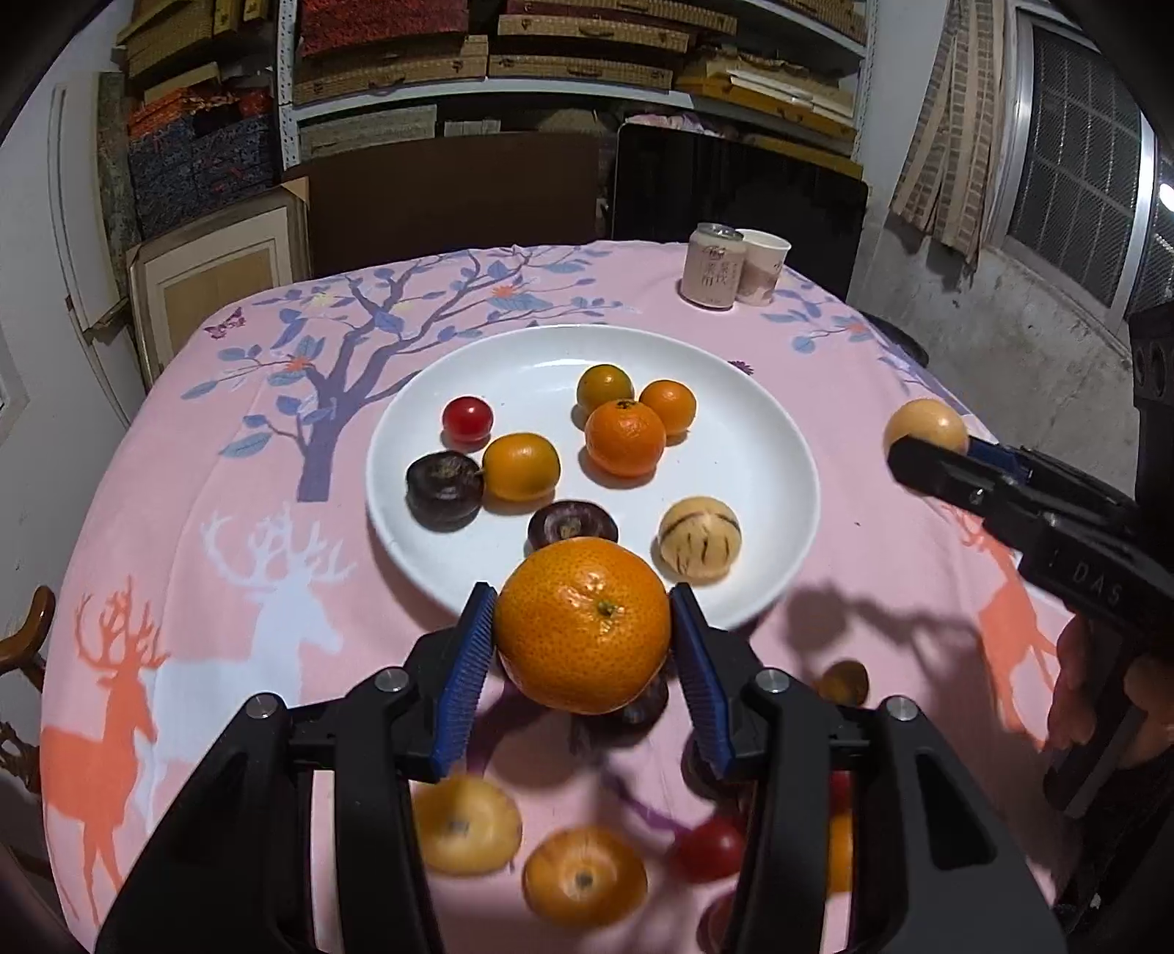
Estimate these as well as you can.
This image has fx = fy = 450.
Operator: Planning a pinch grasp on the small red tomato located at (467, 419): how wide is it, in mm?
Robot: 31 millimeters
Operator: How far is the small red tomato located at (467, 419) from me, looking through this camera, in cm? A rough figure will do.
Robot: 26 centimeters
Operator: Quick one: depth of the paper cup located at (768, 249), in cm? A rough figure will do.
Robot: 43 centimeters
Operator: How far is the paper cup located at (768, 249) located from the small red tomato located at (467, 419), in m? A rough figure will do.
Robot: 0.40 meters
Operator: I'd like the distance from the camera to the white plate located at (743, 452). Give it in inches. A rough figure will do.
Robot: 11 inches
